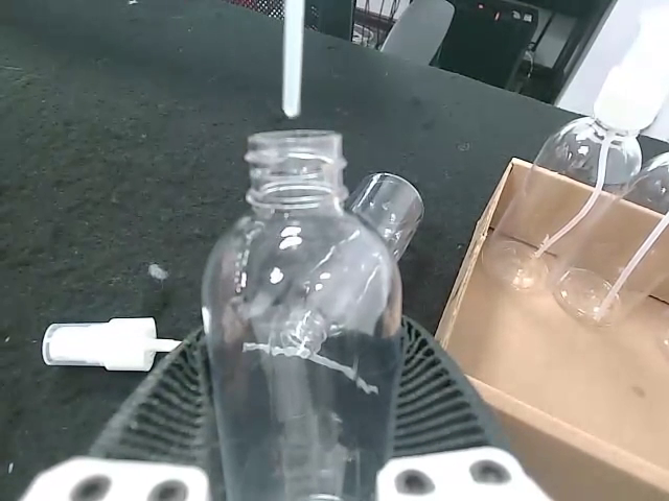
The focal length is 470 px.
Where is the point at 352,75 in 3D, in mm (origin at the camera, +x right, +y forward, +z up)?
(22, 439, 156)

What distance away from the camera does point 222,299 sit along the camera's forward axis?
0.413ft

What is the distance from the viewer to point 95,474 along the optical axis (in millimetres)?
90

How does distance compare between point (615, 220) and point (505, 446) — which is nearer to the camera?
point (505, 446)

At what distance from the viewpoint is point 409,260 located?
30.6cm

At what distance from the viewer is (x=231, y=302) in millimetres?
124

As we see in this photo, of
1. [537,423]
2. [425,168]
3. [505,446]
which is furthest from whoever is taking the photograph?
[425,168]

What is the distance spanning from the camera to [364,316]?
0.410ft

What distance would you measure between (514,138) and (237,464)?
36.3cm

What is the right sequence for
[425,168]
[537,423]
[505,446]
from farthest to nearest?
1. [425,168]
2. [537,423]
3. [505,446]

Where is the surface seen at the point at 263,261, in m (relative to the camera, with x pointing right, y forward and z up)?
(-0.017, 0.123, -0.004)

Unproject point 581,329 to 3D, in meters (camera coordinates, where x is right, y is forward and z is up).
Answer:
(0.148, 0.279, -0.050)

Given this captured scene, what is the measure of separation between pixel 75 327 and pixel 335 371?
0.148 metres

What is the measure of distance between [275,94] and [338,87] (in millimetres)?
63

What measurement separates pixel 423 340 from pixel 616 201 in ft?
0.612

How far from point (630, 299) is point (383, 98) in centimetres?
25.2

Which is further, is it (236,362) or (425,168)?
(425,168)

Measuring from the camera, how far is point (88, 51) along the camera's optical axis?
39.7 centimetres

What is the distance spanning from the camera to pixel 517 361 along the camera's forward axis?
0.857ft

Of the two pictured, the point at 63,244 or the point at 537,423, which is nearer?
the point at 537,423

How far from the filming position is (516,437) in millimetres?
166

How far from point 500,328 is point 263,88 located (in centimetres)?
26.6

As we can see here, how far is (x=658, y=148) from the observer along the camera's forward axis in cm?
41.1
